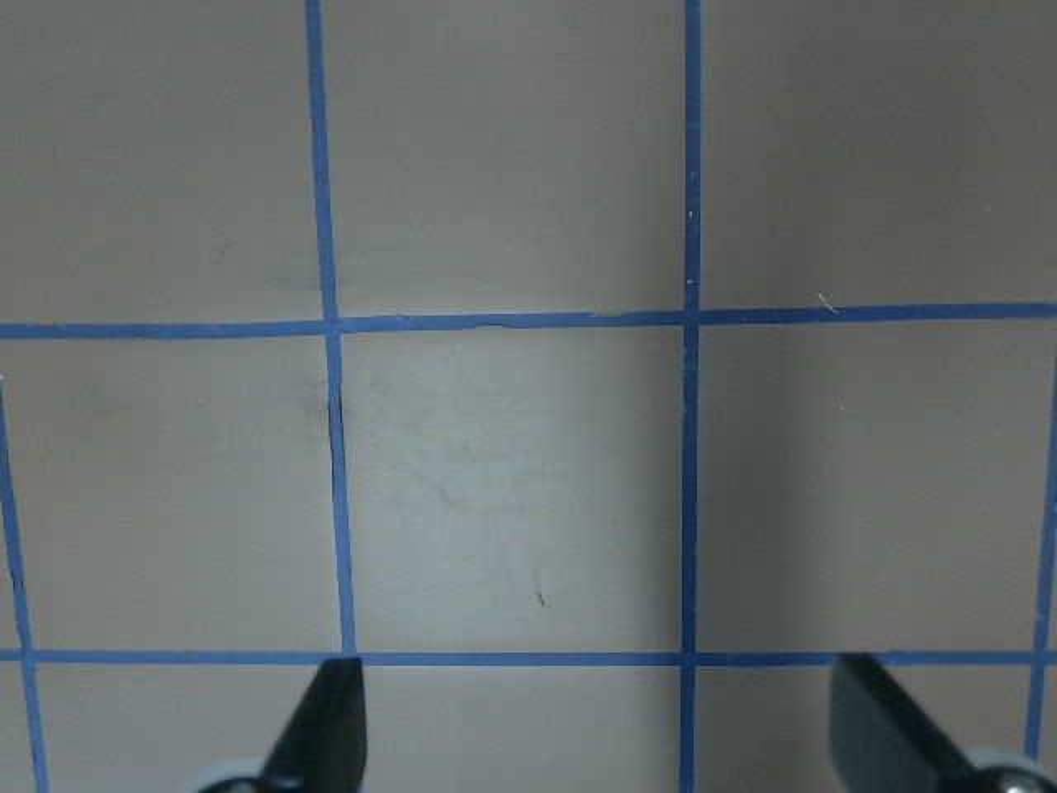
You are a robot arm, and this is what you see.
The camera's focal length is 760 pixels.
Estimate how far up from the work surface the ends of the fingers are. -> 358 mm.
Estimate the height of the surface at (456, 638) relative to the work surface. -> 0 mm.
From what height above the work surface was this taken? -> 509 mm.
